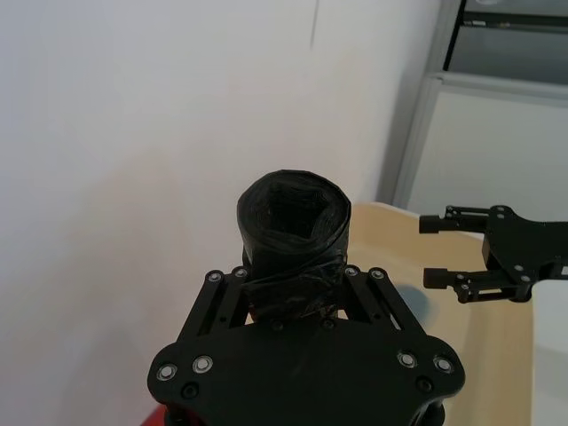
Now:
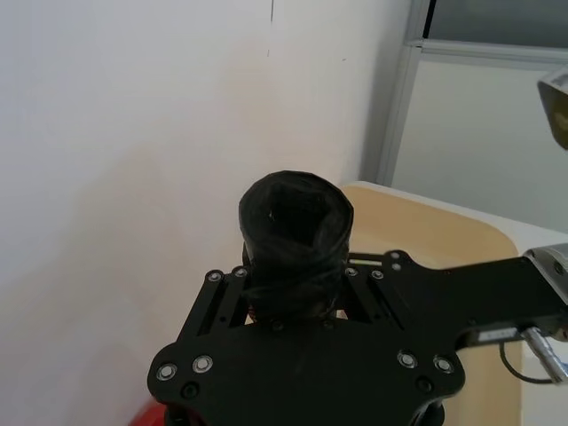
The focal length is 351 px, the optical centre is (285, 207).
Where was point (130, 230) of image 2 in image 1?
[176, 226]
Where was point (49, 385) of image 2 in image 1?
[97, 359]
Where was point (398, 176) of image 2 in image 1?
[413, 202]
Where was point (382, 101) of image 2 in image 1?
[402, 128]
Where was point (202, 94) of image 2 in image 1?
[246, 111]
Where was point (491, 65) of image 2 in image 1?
[509, 99]
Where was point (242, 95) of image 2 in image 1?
[279, 114]
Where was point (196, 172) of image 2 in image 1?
[234, 180]
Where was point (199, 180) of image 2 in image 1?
[236, 188]
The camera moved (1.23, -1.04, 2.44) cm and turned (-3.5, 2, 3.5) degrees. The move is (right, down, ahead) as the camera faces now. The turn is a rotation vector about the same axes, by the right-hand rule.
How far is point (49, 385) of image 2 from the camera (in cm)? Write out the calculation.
Same point in image 1: (97, 359)
Lens distortion: small
Without the rotation = (97, 359) rotated by (3.5, -2, -3.5) degrees = (95, 348)
Disparity in x = 95 - 49 = 46 px
Pixels from centre = 95 - 285 = -190 px
Depth = (focal length * move right - pixels from centre * move ahead) / disparity = (351 * 1.23 - (-190) * 2.44) / 46 = (431.73 - (-463.6)) / 46 = 895.33 / 46 = 19.5 cm
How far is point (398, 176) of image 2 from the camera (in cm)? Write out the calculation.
Same point in image 1: (413, 202)
Lens distortion: small
Without the rotation = (413, 202) rotated by (3.5, -2, -3.5) degrees = (399, 173)
Disparity in y = 173 - 176 = -3 px, too small to triangulate
Estimated depth ≈ 95.4 cm
